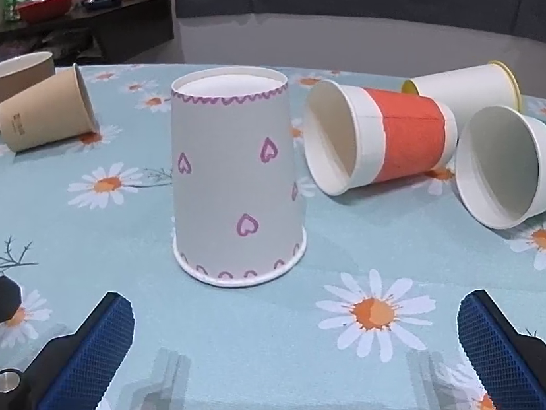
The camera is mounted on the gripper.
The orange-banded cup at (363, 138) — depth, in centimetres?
22.9 centimetres.
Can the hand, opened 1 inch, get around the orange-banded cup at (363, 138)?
No.
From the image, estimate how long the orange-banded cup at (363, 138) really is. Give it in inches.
4.2 inches.
